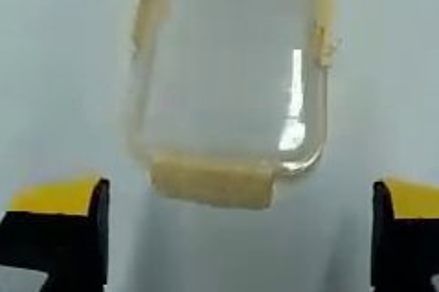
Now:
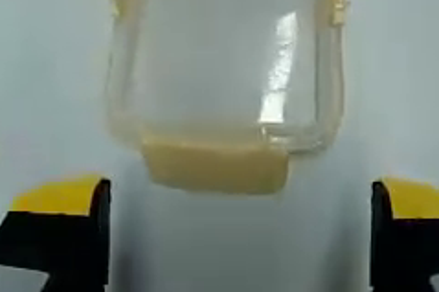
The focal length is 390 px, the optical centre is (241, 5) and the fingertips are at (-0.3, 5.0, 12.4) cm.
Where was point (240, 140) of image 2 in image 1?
[236, 162]
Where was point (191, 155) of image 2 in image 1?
[193, 174]
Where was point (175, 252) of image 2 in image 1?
[182, 258]
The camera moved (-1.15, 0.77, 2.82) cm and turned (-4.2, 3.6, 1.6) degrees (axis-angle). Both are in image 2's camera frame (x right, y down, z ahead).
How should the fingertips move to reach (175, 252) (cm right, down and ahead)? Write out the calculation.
Match in image 1: (182, 258)
Lens distortion: too large to triangulate
Estimated depth ~ 14.8 cm
Right of the camera ~ -3.0 cm
Down from the camera ~ 11.2 cm
From the fingertips = (right, down, depth) - fingertips = (-3.0, 11.2, 14.8) - (-0.3, 5.0, 12.4) = (-2.7, 6.2, 2.4) cm
Between the fingers? no
